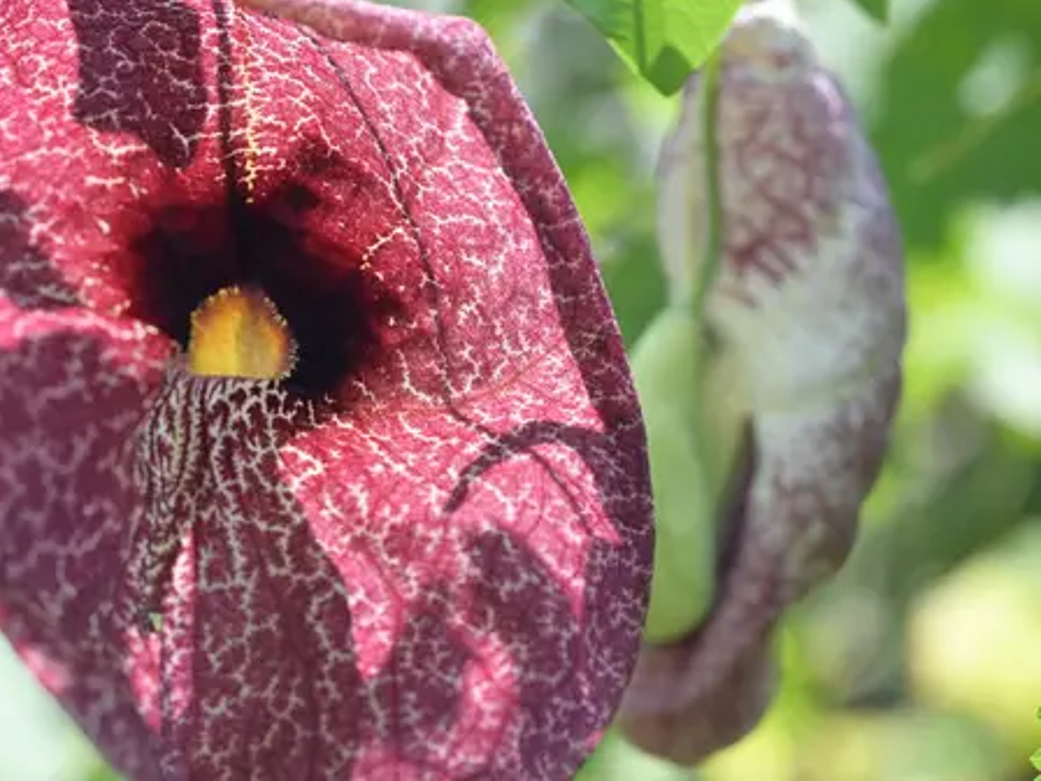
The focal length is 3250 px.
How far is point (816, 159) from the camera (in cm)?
57.7
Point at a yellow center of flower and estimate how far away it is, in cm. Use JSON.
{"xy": [240, 338], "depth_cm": 55.6}
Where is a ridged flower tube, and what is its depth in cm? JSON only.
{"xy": [774, 363], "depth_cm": 56.9}
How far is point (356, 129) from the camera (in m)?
0.498
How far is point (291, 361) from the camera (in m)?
0.541
